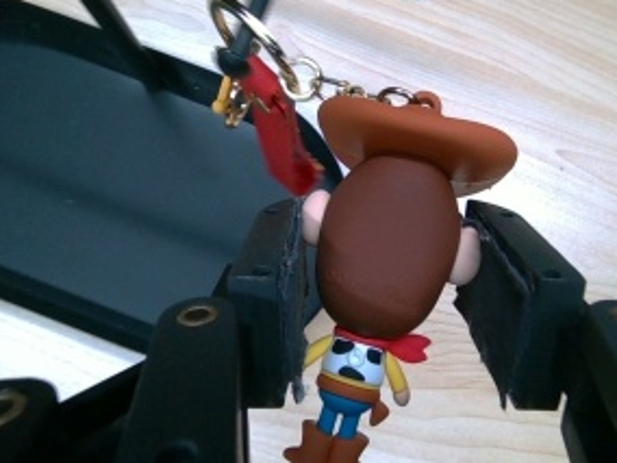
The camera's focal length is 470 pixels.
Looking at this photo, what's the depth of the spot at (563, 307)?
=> Depth: 72 millimeters.
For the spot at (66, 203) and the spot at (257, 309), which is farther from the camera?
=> The spot at (66, 203) is further away.
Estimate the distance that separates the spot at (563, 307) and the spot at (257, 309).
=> They're about 48 millimeters apart.
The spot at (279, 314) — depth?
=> Approximately 75 millimeters.
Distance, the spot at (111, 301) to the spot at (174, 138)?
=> About 102 millimeters.
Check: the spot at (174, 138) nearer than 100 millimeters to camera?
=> No.
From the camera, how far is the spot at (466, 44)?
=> 299 millimeters, roughly.
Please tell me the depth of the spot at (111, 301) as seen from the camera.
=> 281 millimeters or so.
